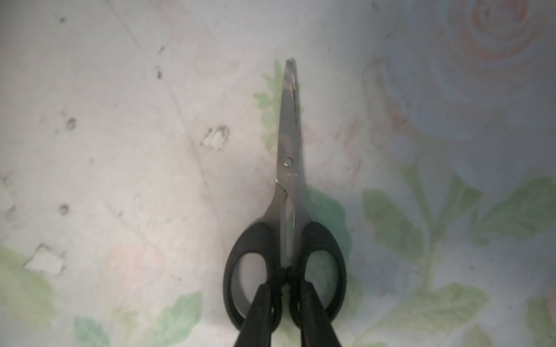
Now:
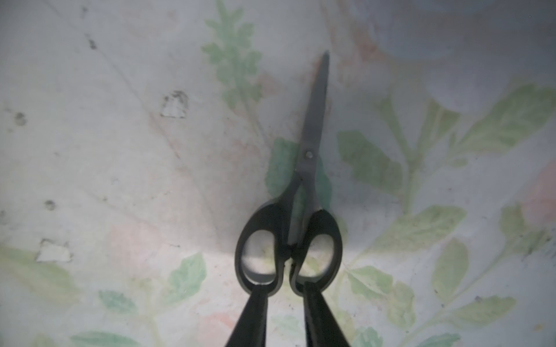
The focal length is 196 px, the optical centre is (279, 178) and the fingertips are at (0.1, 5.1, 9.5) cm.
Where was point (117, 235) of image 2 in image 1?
[119, 255]
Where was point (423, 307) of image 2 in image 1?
out of view
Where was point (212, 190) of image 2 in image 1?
[231, 224]
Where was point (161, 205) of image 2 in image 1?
[175, 231]
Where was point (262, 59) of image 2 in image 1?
[304, 112]
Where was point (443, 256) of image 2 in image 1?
[465, 345]
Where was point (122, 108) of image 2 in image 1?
[167, 131]
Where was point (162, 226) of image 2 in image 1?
[169, 254]
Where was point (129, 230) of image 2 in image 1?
[133, 252]
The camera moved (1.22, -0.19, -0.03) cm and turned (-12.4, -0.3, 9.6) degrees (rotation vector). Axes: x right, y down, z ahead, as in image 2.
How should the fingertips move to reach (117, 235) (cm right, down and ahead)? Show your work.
Same point in image 1: (119, 255)
Lens distortion: small
With the camera's turn undone = (119, 255) rotated by (12.4, 0.3, -9.6) degrees = (142, 232)
Shift in x = 142 − 117 = 25 px
Pixels from centre = 142 − 279 = -137 px
Depth = (focal length × move right − pixels from centre × move ahead) ÷ shift = (196 × 1.22 − (-137) × (-0.03)) ÷ 25 = (239.12 − 4.11) ÷ 25 = 235.01 ÷ 25 = 9.4 cm
Right of the camera = (x − centre x) × depth ÷ focal length = (117 − 279) × 9.4 ÷ 196 = -7.8 cm
Down from the camera = (y − centre y) × depth ÷ focal length = (235 − 178) × 9.4 ÷ 196 = 2.7 cm
Offset = (right, down, depth) − fingertips = (-7.8, 2.7, 9.4) − (0.1, 5.1, 9.5) = (-7.9, -2.4, -0.1) cm
Between the fingers? no
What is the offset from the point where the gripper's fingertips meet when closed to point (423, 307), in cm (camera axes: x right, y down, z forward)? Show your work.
Same point in image 1: out of view, so can't triangulate
Estimated depth ≈ 13.9 cm
Right of the camera ≈ 10.3 cm
Down from the camera ≈ 8.6 cm
Offset = (right, down, depth) − fingertips = (10.3, 8.6, 13.9) − (0.1, 5.1, 9.5) = (10.2, 3.5, 4.4) cm
Between the fingers? no
